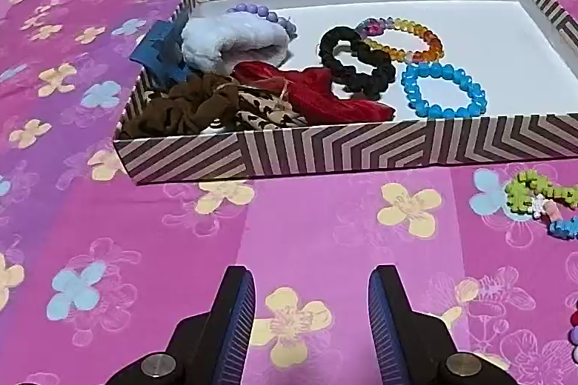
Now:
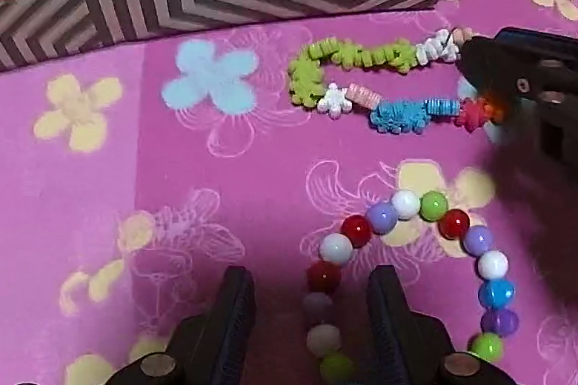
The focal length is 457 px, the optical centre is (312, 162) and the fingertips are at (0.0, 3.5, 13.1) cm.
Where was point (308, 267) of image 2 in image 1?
[571, 314]
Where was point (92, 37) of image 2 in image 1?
[417, 158]
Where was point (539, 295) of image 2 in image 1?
out of view
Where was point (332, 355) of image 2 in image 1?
out of view
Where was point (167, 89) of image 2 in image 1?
[472, 201]
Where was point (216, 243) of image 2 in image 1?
[518, 298]
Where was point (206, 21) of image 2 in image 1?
[492, 156]
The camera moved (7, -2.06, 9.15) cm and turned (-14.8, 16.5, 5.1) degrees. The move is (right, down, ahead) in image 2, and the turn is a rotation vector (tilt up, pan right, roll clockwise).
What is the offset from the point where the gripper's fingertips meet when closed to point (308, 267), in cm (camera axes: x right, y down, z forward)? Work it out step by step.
In image 1: (571, 314)
Lens distortion: too large to triangulate
Estimated depth: about 13.0 cm
Right of the camera = (x - centre x) * depth / focal length = (308 - 312) * 13.0 / 457 = -0.1 cm
Down from the camera = (y - centre y) * depth / focal length = (267 - 162) * 13.0 / 457 = 3.0 cm
Offset = (right, down, depth) - fingertips = (-0.1, 3.0, 13.0) - (0.0, 3.5, 13.1) = (-0.1, -0.5, -0.1) cm
Would the fingertips close on that exact spot? yes
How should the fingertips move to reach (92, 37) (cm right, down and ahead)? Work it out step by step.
In image 1: (417, 158)
Lens distortion: too large to triangulate
Estimated depth: about 16.2 cm
Right of the camera: about -8.8 cm
Down from the camera: about -5.0 cm
Offset = (right, down, depth) - fingertips = (-8.8, -5.0, 16.2) - (0.0, 3.5, 13.1) = (-8.8, -8.5, 3.1) cm
Would the fingertips close on that exact spot? no
